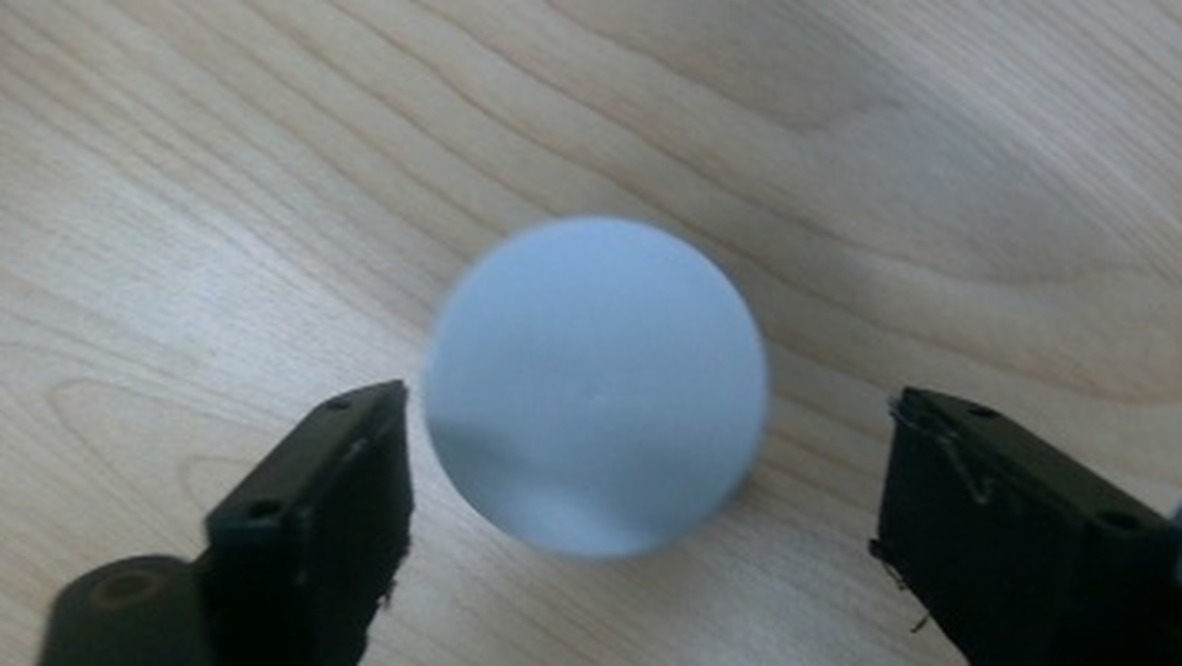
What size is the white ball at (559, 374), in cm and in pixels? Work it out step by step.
True size ~ 4.0 cm
Endpoints: (433, 333), (762, 442)
Apparent size = sqrt((762 - 433)**2 + (442 - 333)**2) = 347 px
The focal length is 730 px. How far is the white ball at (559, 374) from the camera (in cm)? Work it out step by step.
Distance from the camera = focal length * true size / apparent size = 730 * 4.0 / 347 = 8.4 cm
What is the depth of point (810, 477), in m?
0.141
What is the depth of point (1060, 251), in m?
0.131
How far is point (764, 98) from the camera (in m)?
0.128
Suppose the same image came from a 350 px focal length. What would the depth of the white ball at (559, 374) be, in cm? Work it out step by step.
Distance from the camera = focal length * true size / apparent size = 350 * 4.0 / 347 = 4.0 cm
